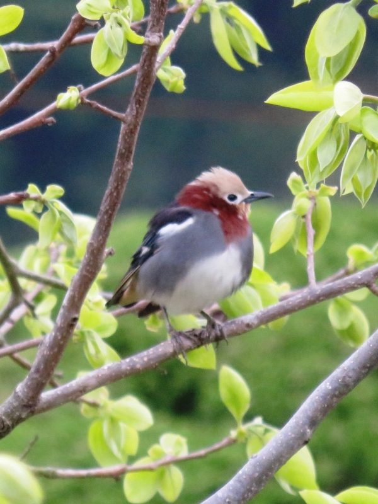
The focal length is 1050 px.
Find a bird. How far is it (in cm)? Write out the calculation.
Position in the image: (193, 251)
Endpoints: (143, 316), (242, 183)
Size in the image = sqrt((242 - 143)^2 + (316 - 183)^2) = 166 px
True size ≈ 10.6 cm
Depth = focal length * true size / size in the image = 1050 * 10.6 / 166 = 67.0 cm
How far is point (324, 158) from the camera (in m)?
0.412
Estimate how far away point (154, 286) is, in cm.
66.5
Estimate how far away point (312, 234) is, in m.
0.521
